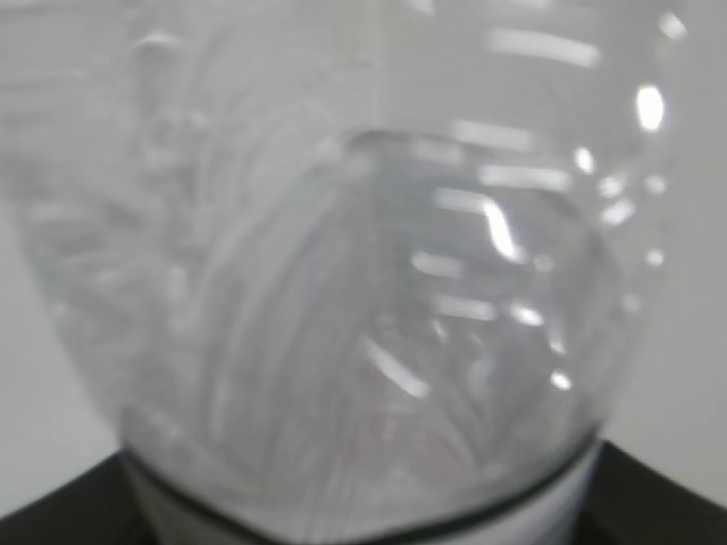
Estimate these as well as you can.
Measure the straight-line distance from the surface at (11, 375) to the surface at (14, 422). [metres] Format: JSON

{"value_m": 0.022}

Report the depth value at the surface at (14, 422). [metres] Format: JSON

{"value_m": 0.264}

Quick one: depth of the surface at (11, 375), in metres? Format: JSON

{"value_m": 0.269}

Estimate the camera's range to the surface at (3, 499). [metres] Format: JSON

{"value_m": 0.258}

